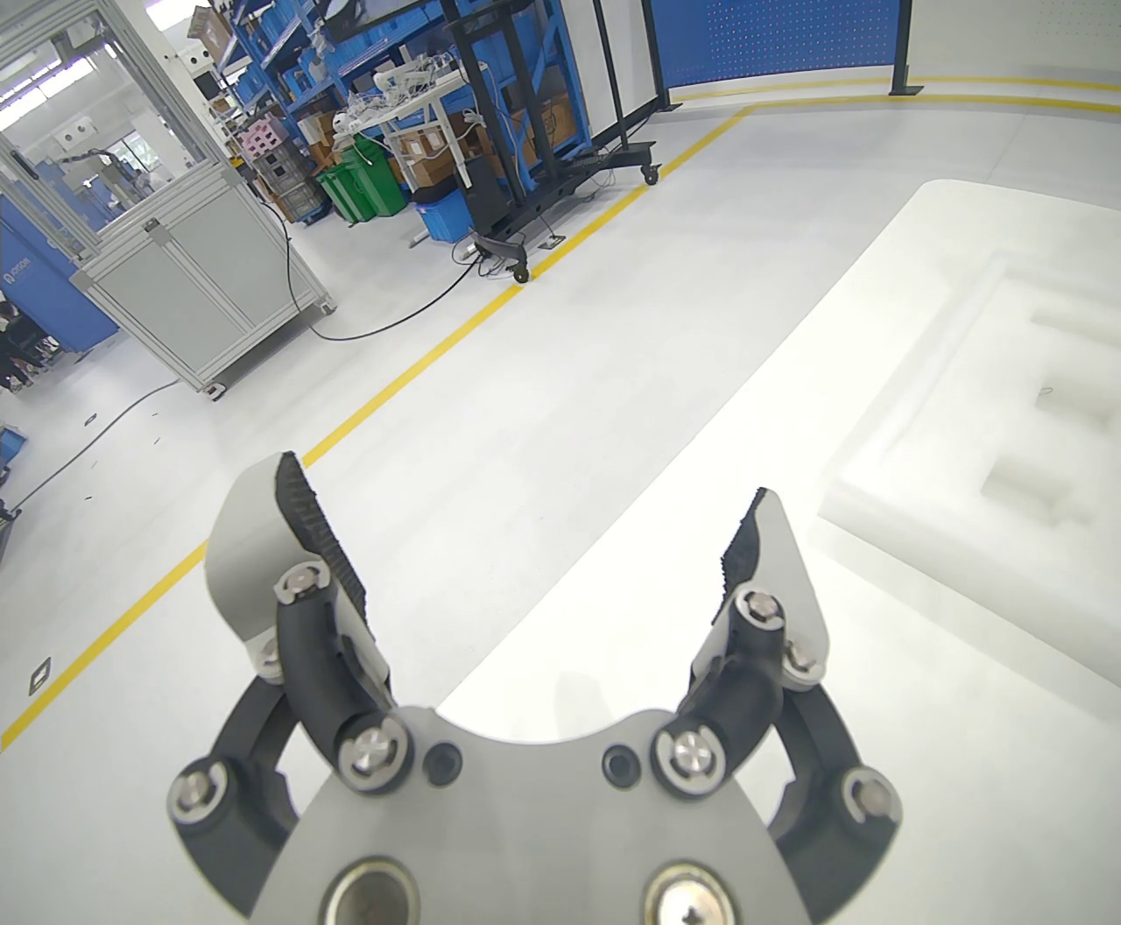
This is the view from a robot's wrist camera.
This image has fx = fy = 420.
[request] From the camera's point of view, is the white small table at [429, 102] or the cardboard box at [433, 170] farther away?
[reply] The cardboard box.
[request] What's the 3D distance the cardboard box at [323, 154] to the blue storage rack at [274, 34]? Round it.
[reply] Approx. 102 cm.
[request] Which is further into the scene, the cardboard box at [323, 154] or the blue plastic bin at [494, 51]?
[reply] The cardboard box.
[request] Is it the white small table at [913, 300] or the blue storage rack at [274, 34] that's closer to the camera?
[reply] The white small table.
